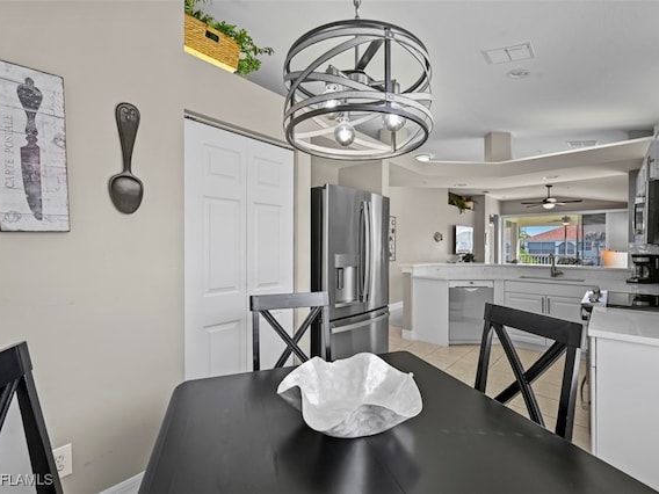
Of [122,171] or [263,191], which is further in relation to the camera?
[263,191]

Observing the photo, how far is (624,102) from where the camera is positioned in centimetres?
382

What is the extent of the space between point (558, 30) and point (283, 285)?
8.47ft

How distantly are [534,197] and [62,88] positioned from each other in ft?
33.9

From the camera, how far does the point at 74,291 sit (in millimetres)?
1717

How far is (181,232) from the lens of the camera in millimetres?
2132

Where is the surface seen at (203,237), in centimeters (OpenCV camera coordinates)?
(-73, -6, 233)

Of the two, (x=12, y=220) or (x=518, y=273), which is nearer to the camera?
(x=12, y=220)

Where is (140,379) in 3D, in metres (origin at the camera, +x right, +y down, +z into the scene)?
(-0.92, 0.65, 1.97)

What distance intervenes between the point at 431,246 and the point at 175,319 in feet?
22.4

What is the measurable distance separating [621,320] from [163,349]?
7.76 feet

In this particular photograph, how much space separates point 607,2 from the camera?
7.54ft

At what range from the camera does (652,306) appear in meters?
2.31

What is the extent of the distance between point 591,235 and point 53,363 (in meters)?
11.1

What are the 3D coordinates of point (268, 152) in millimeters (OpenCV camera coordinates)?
(-417, -652, 2735)

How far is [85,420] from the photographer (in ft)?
5.77

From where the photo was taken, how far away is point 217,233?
2.41 metres

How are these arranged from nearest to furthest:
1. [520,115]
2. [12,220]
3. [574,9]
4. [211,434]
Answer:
[211,434], [12,220], [574,9], [520,115]

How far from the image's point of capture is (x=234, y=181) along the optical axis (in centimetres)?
250

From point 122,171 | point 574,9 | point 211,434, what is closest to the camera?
point 211,434

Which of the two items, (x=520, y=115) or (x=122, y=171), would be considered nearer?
(x=122, y=171)

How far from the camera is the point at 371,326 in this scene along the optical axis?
3.51 m

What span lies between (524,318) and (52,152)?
1.96 metres
